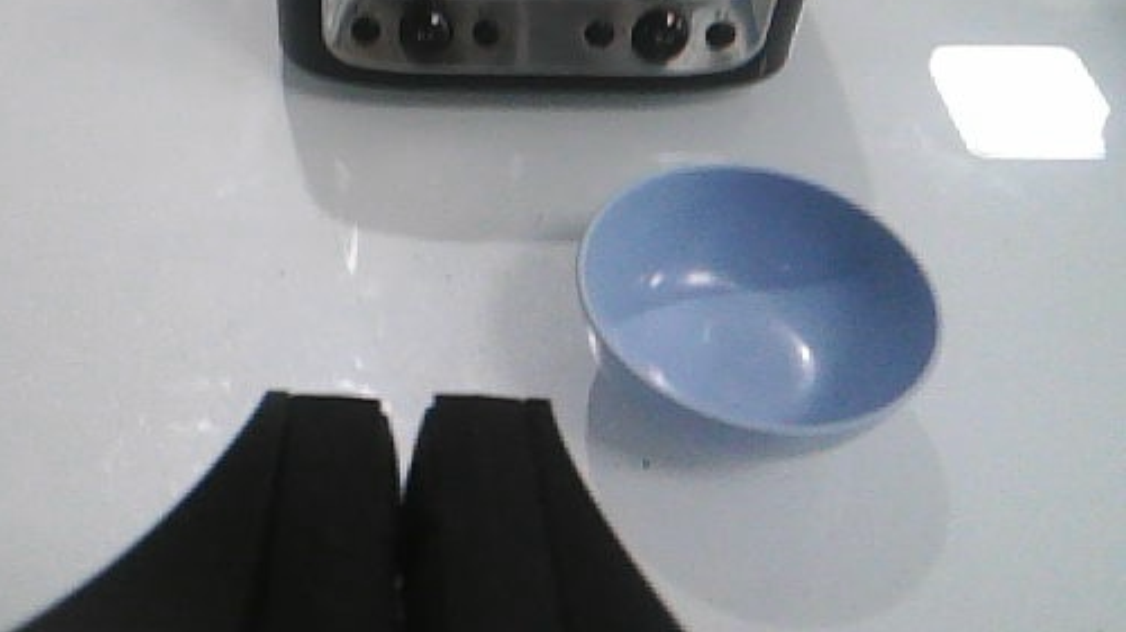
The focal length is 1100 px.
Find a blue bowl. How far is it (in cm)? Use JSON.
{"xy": [745, 291], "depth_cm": 47.6}
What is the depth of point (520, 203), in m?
0.527
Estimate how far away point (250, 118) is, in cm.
56.7
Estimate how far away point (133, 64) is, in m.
0.595
